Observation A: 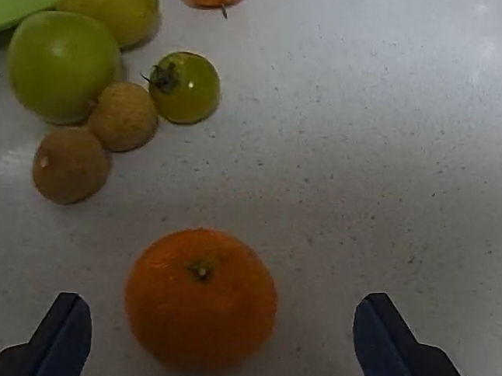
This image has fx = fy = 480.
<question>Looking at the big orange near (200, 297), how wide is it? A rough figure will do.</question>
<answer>4 cm</answer>
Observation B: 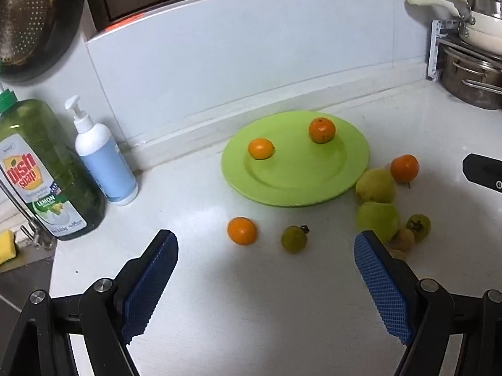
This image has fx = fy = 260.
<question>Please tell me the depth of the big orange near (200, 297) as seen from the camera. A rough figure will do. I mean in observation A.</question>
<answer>12 cm</answer>
